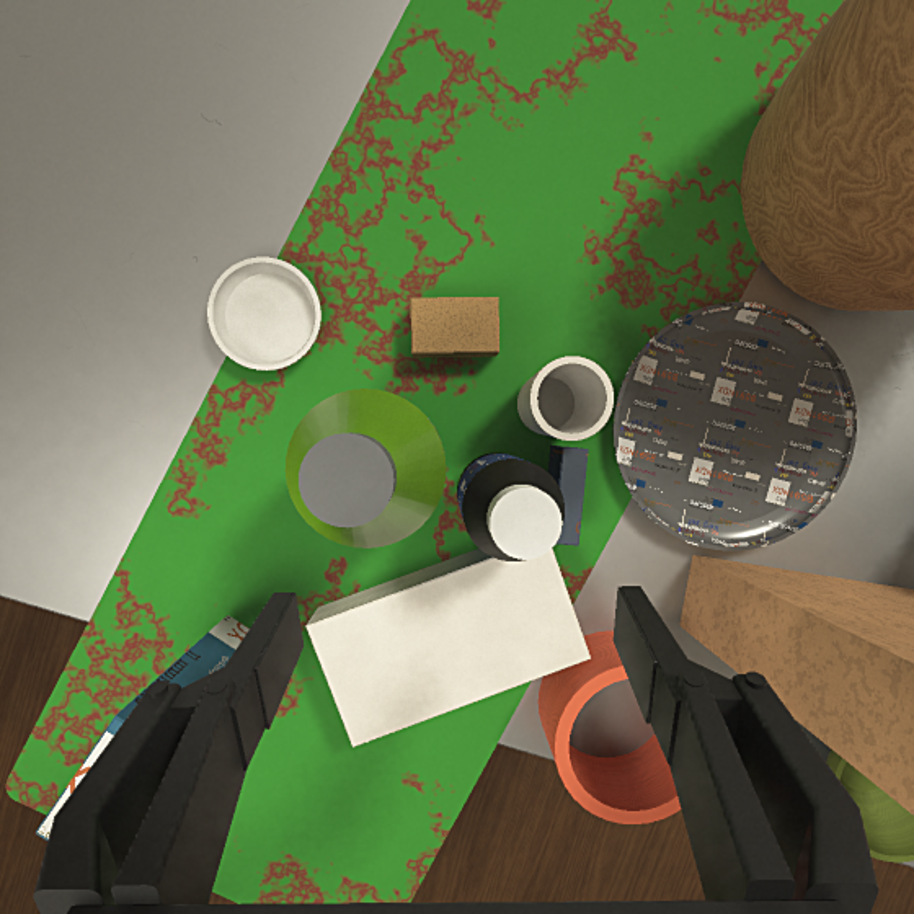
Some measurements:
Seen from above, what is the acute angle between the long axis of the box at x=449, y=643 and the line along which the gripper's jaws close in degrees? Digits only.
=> 18
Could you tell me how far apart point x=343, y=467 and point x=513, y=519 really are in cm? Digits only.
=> 8.2
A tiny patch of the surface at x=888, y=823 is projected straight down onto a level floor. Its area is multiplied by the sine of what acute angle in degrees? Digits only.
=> 42
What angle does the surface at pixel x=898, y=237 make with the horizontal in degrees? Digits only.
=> 88
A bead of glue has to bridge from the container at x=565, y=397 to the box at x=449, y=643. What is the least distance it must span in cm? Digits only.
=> 5.6
